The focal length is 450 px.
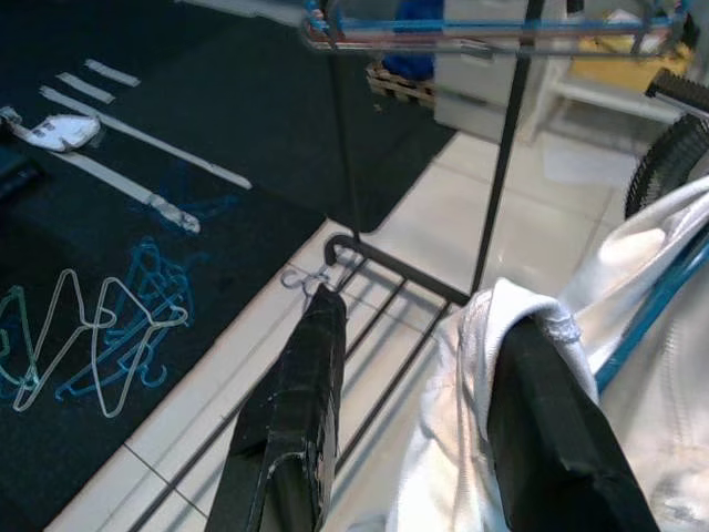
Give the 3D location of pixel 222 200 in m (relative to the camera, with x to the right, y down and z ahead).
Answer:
(-0.398, -0.189, 1.303)

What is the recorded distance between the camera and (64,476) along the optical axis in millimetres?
868

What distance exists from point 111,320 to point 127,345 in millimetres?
88

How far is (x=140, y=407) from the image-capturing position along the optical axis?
0.94m

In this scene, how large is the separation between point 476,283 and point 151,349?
74.5 cm

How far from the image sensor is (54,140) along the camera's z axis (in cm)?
145.6

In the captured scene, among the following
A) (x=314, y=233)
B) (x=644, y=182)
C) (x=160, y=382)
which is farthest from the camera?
(x=314, y=233)

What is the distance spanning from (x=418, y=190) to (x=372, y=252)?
0.41 metres

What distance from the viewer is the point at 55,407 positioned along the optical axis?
0.95m

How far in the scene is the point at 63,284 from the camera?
1137 mm

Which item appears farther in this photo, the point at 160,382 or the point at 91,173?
the point at 91,173

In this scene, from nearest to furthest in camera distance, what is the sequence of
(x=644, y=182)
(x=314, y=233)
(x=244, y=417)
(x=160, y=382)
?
(x=244, y=417)
(x=644, y=182)
(x=160, y=382)
(x=314, y=233)

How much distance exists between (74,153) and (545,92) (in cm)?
153.9

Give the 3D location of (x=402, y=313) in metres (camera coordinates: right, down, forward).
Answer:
(0.109, 0.119, 1.091)

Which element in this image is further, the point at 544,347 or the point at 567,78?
the point at 567,78

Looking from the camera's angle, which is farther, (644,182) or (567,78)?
(567,78)

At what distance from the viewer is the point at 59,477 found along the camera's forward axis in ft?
2.85

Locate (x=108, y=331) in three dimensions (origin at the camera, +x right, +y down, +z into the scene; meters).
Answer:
(-0.592, 0.160, 1.051)

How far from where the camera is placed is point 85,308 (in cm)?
109.2

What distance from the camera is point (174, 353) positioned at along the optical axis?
1.02 m

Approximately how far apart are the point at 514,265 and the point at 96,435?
1068 millimetres

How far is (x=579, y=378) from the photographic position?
0.263 ft

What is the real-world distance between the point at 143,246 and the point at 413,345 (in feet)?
2.52
